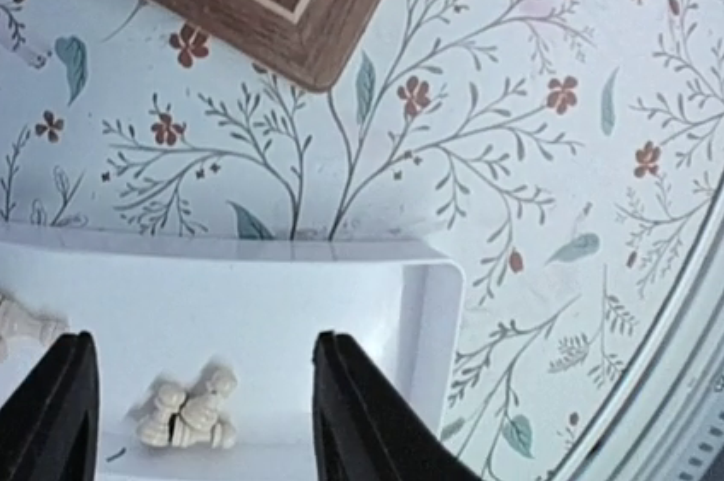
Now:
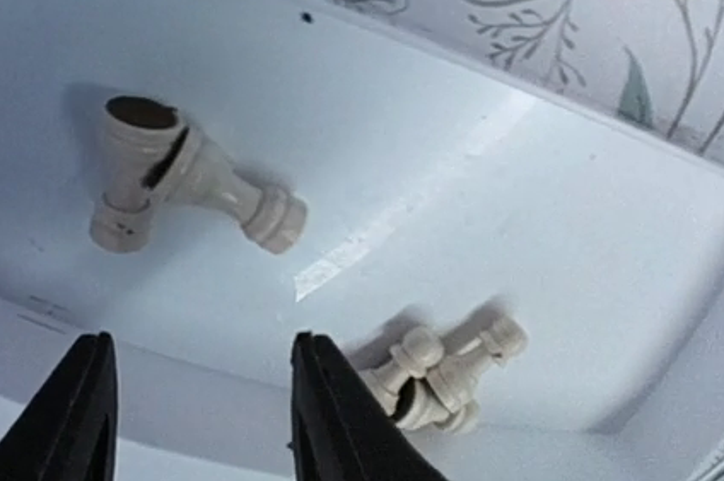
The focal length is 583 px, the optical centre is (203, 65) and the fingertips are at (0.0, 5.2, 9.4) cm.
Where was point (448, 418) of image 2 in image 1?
[210, 438]
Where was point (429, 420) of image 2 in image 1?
[192, 440]
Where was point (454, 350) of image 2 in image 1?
[193, 394]
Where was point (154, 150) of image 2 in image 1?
out of view
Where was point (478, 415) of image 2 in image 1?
[235, 435]
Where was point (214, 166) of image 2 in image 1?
[14, 315]
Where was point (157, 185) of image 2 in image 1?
out of view
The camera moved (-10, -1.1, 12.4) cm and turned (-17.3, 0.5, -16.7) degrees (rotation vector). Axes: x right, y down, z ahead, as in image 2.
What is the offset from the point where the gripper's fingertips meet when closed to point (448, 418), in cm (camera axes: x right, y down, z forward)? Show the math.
In image 1: (210, 438)
Lens distortion: too large to triangulate
Depth ≈ 12.8 cm
Right of the camera ≈ 6.6 cm
Down from the camera ≈ 9.6 cm
Offset = (right, down, depth) - fingertips = (6.6, 9.6, 12.8) - (0.0, 5.2, 9.4) = (6.6, 4.4, 3.4) cm
Between the fingers? no
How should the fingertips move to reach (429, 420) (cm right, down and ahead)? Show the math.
In image 1: (192, 440)
Lens distortion: too large to triangulate
Depth ≈ 12.5 cm
Right of the camera ≈ 5.9 cm
Down from the camera ≈ 9.3 cm
Offset = (right, down, depth) - fingertips = (5.9, 9.3, 12.5) - (0.0, 5.2, 9.4) = (5.9, 4.1, 3.1) cm
Between the fingers? no
